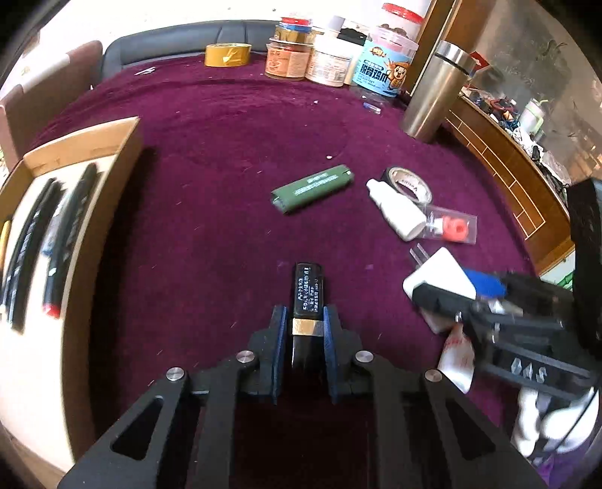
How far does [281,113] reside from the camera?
256mm

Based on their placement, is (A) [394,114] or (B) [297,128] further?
(A) [394,114]

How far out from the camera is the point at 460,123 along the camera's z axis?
2.530 feet

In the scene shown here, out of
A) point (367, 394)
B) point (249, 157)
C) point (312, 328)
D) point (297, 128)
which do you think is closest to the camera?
point (367, 394)

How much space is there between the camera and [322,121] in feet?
0.876

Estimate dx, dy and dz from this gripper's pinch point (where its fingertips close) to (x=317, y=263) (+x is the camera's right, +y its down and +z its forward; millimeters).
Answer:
(9, -29, 10)

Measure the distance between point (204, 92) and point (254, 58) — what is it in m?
0.298

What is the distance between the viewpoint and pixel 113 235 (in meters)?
0.125

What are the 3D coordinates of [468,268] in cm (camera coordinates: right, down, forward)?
(16.7, 1.4, 18.7)

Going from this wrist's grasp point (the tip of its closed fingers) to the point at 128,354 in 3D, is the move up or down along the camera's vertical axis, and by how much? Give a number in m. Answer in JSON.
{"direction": "down", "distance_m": 0.021}

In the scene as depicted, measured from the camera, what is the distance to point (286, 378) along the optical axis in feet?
0.358

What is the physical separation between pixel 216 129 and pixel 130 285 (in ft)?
0.599

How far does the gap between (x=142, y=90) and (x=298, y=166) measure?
35.0cm

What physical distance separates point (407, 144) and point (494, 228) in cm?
18.3

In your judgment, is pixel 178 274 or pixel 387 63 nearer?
pixel 178 274

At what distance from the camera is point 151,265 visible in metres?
0.123

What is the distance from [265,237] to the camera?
0.154 metres

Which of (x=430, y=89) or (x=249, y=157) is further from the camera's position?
(x=430, y=89)

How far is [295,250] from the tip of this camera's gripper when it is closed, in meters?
0.043

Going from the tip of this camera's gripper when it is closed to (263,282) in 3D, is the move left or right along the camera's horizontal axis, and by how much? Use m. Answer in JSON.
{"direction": "left", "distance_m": 0.023}

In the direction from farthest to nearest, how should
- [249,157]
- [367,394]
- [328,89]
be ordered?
[328,89], [249,157], [367,394]

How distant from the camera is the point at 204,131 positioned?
8.14 inches

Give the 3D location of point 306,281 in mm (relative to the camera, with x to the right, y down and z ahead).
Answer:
(2, 16, 130)

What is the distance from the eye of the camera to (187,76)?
0.300 metres

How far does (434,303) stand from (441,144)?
14.68 inches

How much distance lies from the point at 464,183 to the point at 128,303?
0.426 meters

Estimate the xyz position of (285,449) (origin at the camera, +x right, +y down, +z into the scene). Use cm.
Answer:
(-0.9, 10.2, 8.8)
